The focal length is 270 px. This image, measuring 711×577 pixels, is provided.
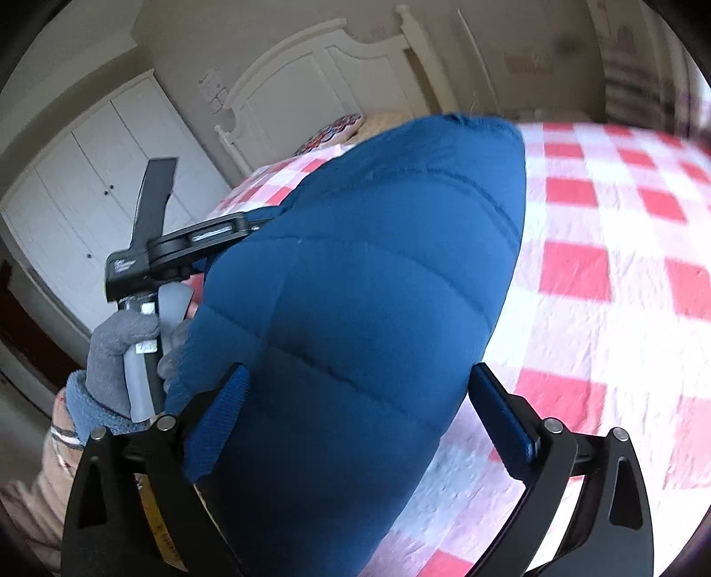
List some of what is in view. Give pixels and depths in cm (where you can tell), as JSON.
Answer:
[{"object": "quilted jacket", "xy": [378, 289], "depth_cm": 10.8}, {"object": "white headboard", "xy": [311, 89], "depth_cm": 107.1}, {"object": "wardrobe", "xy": [89, 200]}]

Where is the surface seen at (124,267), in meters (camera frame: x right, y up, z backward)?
(-0.186, 0.020, -0.158)

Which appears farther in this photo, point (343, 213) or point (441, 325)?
point (343, 213)

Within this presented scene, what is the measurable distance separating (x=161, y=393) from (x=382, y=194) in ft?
0.777

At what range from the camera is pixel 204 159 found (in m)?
1.872

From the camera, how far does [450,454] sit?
129 millimetres

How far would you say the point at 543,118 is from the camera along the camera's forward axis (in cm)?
62.0

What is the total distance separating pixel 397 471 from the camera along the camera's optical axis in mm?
90

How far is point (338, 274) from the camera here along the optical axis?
11.5 cm

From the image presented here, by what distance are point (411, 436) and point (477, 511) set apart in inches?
2.91

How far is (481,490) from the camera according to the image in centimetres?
10.7

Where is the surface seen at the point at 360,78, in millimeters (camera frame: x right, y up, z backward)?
(11, 947, -938)

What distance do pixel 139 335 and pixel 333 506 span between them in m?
0.205

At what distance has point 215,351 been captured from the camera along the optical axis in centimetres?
12.3

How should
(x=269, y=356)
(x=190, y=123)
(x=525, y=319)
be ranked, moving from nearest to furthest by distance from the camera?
(x=269, y=356) < (x=525, y=319) < (x=190, y=123)

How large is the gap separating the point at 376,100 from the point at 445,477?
1.311 m

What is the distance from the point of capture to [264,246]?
0.144m

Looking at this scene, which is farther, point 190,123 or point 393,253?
point 190,123
